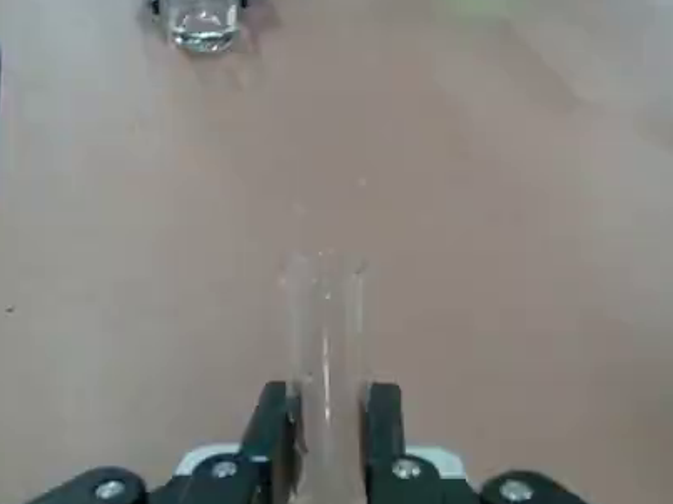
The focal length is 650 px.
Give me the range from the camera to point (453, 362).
18.1 inches
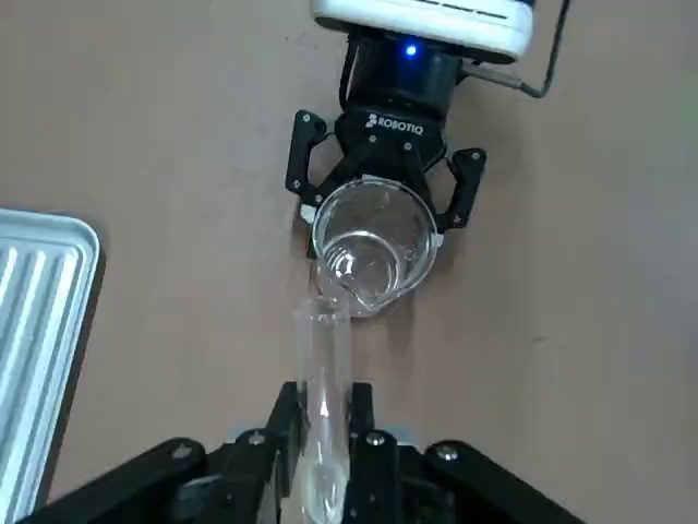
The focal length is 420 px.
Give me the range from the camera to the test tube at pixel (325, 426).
5.6 inches
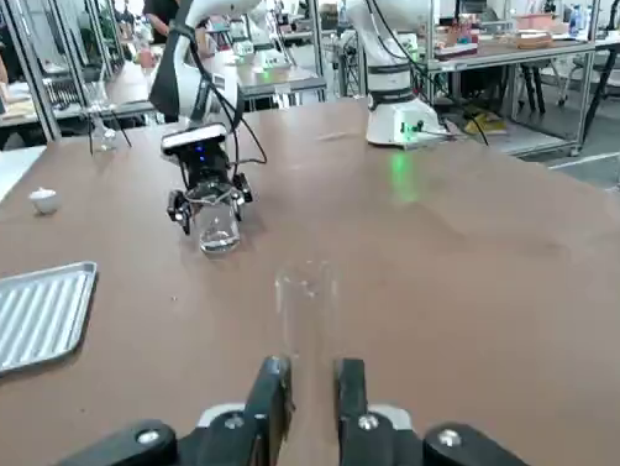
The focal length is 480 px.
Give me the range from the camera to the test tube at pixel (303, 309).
5.6 inches
